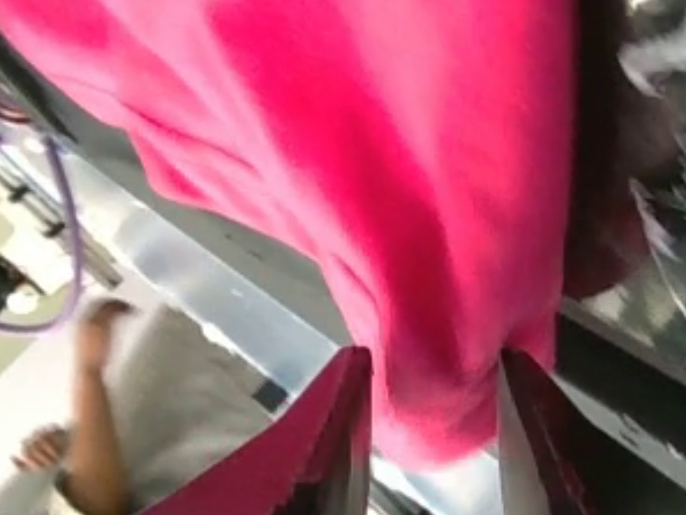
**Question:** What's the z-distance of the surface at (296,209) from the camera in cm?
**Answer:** 14.8cm

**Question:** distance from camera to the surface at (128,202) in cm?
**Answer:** 50.2cm

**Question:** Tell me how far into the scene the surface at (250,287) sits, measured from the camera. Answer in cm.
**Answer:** 42.8cm

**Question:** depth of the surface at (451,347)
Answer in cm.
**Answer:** 14.5cm

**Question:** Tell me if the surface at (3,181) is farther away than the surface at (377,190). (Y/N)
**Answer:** Y

